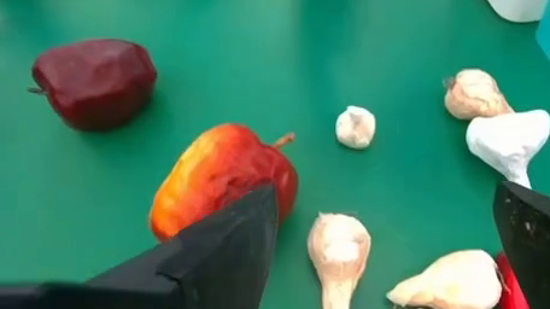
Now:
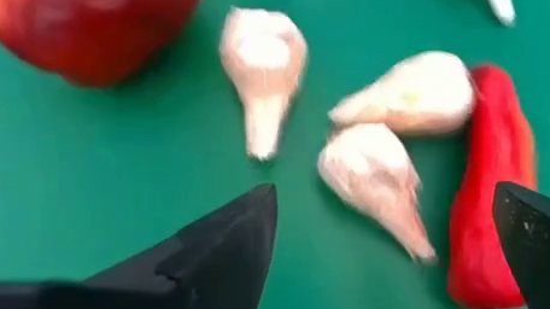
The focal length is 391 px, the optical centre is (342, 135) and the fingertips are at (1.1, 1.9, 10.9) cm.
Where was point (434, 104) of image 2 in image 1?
[470, 299]
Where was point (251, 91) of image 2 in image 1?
[329, 276]
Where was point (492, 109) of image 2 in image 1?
[516, 301]
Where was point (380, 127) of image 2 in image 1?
out of view
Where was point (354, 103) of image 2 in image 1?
[407, 288]
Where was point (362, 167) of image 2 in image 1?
out of view
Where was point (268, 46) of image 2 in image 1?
[345, 248]
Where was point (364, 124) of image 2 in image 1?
out of view
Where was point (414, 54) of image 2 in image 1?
[454, 251]
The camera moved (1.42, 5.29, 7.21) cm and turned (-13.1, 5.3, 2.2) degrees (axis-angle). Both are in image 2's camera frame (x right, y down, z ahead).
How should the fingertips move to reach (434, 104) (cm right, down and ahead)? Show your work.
Match in image 1: (470, 299)
Lens distortion: small
Without the rotation = (470, 299) rotated by (13.1, -5.3, -2.2) degrees = (428, 195)
Shift in y = 195 − 104 = 91 px
Pixels from centre = 195 − 135 = 60 px
Depth = (focal length × move down − pixels from centre × move ahead) ÷ shift = (391 × 5.29 − 60 × 7.21) ÷ 91 = (2068.39 − 432.6) ÷ 91 = 1635.79 ÷ 91 = 18.0 cm
Right of the camera = (x − centre x) × depth ÷ focal length = (434 − 342) × 18.0 ÷ 391 = 4.2 cm
Down from the camera = (y − centre y) × depth ÷ focal length = (104 − 135) × 18.0 ÷ 391 = -1.4 cm
From the fingertips = (right, down, depth) − fingertips = (4.2, -1.4, 18.0) − (1.1, 1.9, 10.9) = (3.1, -3.3, 7.1) cm
Between the fingers? no
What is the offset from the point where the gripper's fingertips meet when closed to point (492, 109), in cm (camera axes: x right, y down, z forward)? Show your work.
Match in image 1: (516, 301)
Lens distortion: small
Without the rotation = (516, 301) rotated by (13.1, -5.3, -2.2) degrees = (469, 194)
Shift in y = 194 − 109 = 85 px
Pixels from centre = 194 − 135 = 59 px
Depth = (focal length × move down − pixels from centre × move ahead) ÷ shift = (391 × 5.29 − 59 × 7.21) ÷ 85 = (2068.39 − 425.39) ÷ 85 = 1643 ÷ 85 = 19.3 cm
Right of the camera = (x − centre x) × depth ÷ focal length = (492 − 342) × 19.3 ÷ 391 = 7.4 cm
Down from the camera = (y − centre y) × depth ÷ focal length = (109 − 135) × 19.3 ÷ 391 = -1.3 cm
From the fingertips = (right, down, depth) − fingertips = (7.4, -1.3, 19.3) − (1.1, 1.9, 10.9) = (6.3, -3.2, 8.4) cm
Between the fingers? no
